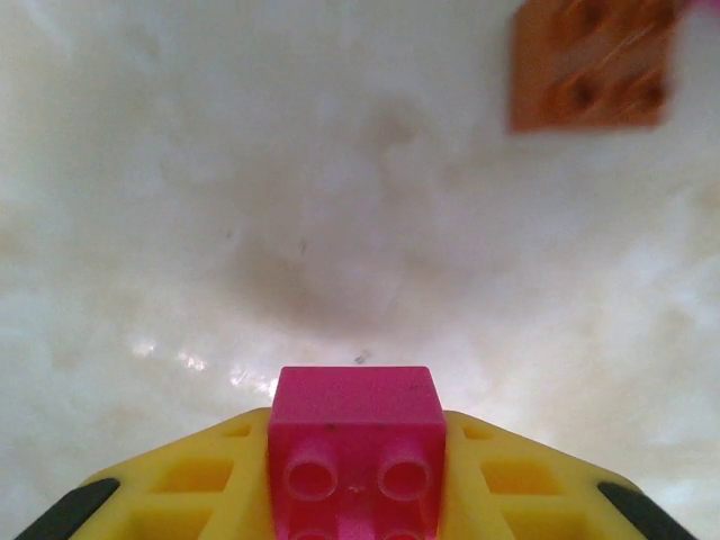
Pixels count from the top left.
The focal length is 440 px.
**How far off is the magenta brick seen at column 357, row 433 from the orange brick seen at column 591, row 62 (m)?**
0.095 metres

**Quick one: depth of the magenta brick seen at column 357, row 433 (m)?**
0.077 metres

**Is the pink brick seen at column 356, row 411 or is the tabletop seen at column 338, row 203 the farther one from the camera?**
the tabletop

